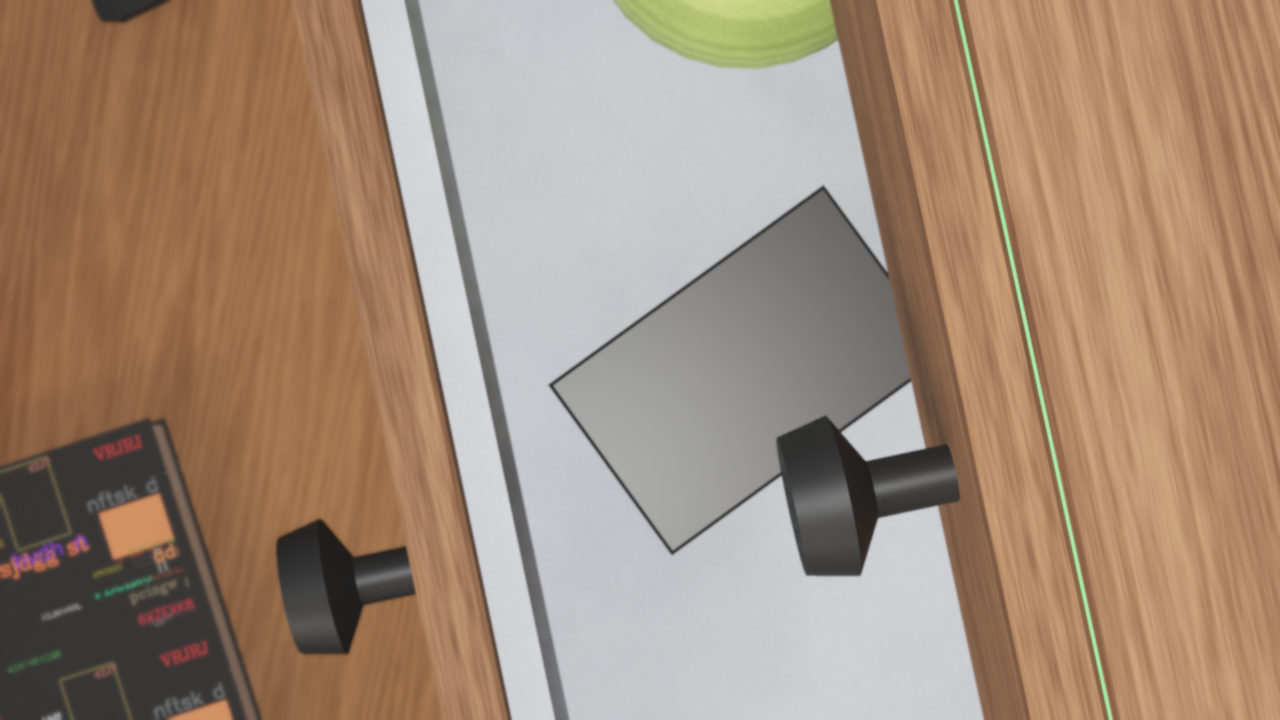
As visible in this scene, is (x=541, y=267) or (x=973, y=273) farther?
(x=541, y=267)

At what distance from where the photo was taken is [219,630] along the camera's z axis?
30.79 inches

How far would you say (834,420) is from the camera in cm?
51.7

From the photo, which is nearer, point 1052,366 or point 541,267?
point 1052,366

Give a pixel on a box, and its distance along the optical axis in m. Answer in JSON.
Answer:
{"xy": [740, 369], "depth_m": 0.517}

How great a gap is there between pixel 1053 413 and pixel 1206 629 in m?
0.040

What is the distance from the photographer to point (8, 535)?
0.773 m

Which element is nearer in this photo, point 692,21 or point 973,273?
point 973,273

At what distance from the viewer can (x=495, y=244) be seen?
0.549 meters

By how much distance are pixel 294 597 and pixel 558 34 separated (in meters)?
0.136

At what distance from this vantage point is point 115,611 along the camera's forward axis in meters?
0.772

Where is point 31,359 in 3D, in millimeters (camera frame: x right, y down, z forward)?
(-190, 0, 800)

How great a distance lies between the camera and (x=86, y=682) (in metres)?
0.771

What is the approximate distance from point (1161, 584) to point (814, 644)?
16.5 cm

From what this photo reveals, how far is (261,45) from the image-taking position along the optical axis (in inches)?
31.59

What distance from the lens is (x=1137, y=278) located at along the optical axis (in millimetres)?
391

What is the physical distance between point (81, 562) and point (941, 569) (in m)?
0.325

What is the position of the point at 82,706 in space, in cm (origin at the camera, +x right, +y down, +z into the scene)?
(-16.8, 10.4, 77.1)
